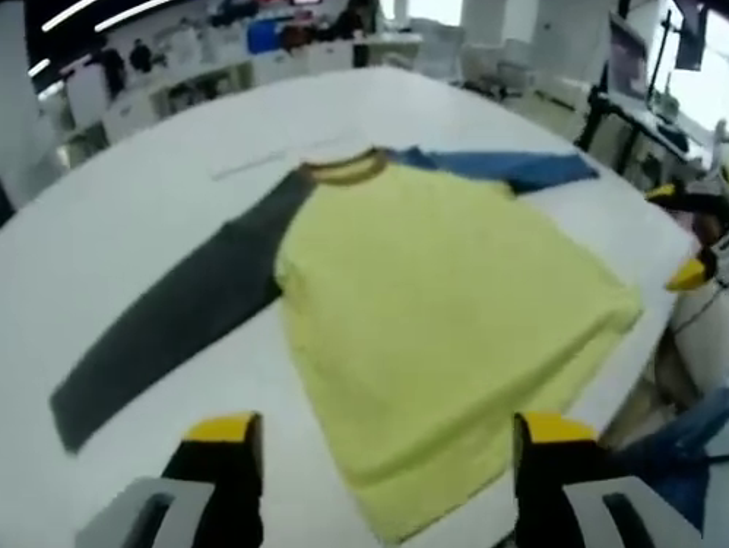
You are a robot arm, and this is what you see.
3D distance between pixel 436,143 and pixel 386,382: 44 cm.
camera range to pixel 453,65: 197 cm.
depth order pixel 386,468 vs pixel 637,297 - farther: Pixel 637,297.
